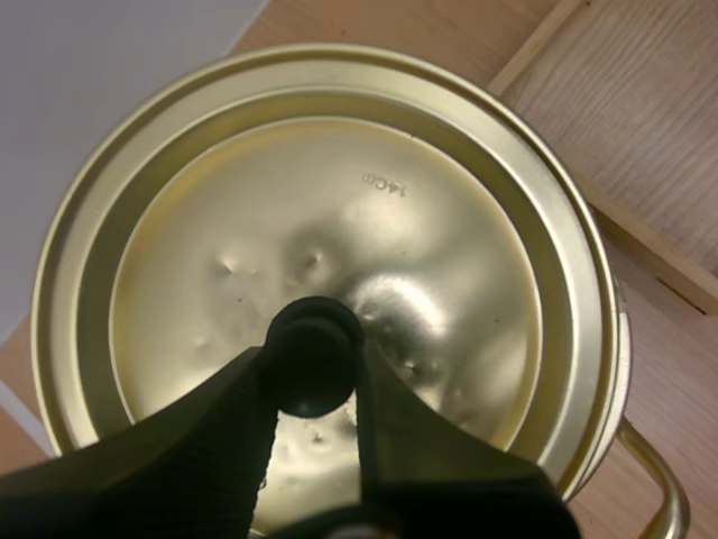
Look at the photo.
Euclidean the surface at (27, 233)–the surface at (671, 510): 34.2 cm
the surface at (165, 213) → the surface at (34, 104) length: 22.1 cm
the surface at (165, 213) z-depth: 15.0 cm
